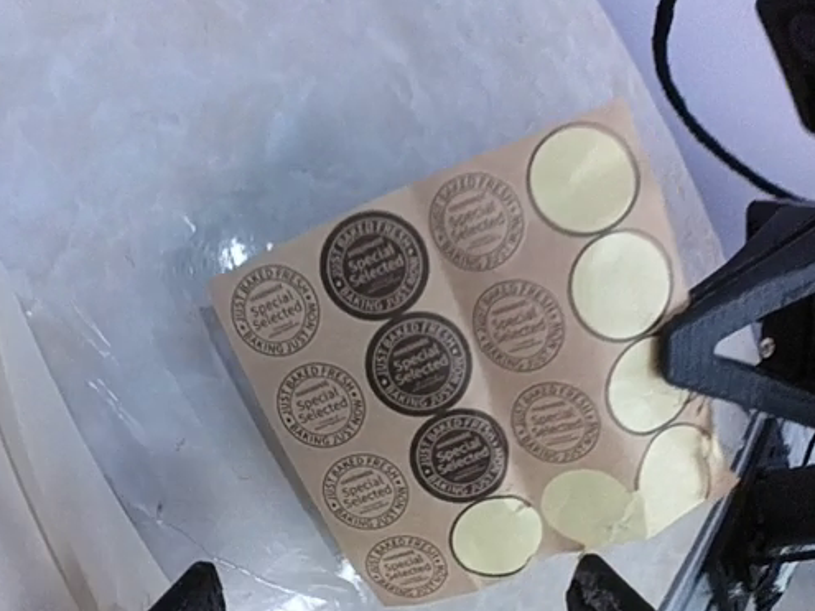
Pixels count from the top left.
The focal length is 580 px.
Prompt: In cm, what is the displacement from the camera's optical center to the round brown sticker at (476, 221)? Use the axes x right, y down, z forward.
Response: [2.1, -1.9, 13.7]

